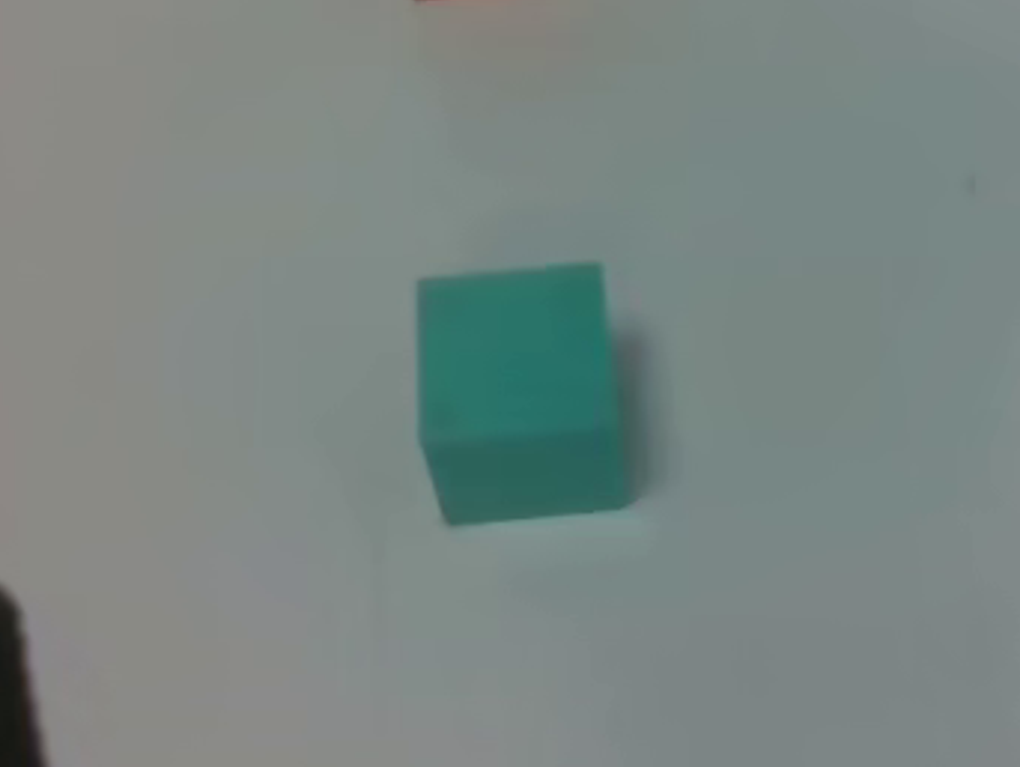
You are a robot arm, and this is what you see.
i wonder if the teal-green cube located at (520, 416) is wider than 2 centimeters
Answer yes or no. yes
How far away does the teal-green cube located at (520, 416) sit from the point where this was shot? The teal-green cube located at (520, 416) sits about 35.0 centimeters away.
